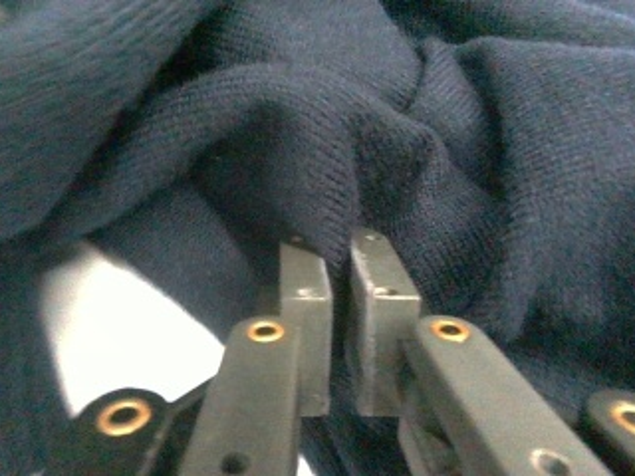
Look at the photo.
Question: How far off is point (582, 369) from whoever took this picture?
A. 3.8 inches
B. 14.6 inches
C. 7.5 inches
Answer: A

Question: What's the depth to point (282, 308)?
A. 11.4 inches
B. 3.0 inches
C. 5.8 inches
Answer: B

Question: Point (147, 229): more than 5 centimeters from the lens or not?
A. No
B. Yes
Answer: B

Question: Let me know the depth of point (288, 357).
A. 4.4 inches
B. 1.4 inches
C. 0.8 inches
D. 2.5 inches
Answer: D

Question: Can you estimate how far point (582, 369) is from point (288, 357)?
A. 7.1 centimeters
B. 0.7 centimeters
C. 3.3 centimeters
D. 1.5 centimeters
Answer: A

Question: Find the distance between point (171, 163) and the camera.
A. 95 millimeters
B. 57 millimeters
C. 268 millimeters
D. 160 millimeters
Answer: A

